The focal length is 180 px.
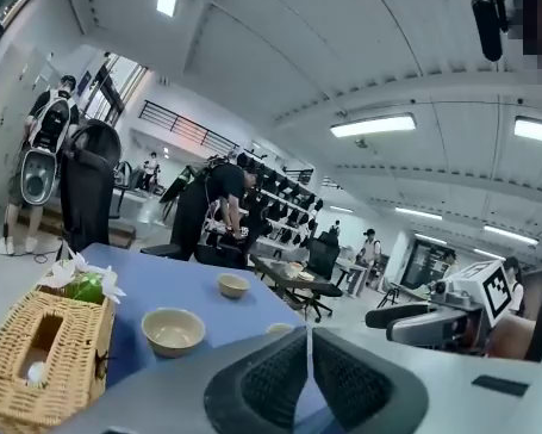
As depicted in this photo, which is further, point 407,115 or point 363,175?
point 363,175

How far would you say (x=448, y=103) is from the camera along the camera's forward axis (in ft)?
4.004

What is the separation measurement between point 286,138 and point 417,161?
8.510 feet

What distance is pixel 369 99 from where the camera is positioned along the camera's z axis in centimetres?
174.1

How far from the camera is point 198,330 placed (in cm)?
31.9

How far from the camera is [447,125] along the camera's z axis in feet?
4.847

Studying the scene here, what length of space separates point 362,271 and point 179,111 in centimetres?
869.4

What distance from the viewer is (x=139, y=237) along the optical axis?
113.43 inches

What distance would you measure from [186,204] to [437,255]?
5.907 m

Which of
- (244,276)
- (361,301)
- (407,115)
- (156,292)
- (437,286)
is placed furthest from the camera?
(361,301)

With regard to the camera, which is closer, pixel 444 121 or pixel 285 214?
pixel 444 121

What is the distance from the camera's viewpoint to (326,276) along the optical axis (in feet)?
8.066

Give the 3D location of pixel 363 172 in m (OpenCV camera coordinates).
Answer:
(2.030, -1.050, 3.638)

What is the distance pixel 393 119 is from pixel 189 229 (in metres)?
2.423

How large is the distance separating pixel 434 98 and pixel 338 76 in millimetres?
1134

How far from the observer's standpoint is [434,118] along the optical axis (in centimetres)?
153.3

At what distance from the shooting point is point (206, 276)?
27.08 inches

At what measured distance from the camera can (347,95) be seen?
1988 millimetres

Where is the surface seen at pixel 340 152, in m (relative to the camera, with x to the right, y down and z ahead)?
(1.415, -1.414, 3.549)

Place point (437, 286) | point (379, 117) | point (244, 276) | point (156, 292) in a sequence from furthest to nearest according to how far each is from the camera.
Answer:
1. point (379, 117)
2. point (244, 276)
3. point (156, 292)
4. point (437, 286)

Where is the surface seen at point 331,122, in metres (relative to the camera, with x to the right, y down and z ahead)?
(0.941, -1.593, 2.710)

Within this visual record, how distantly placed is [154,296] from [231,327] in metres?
0.227

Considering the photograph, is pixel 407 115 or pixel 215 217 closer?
pixel 407 115
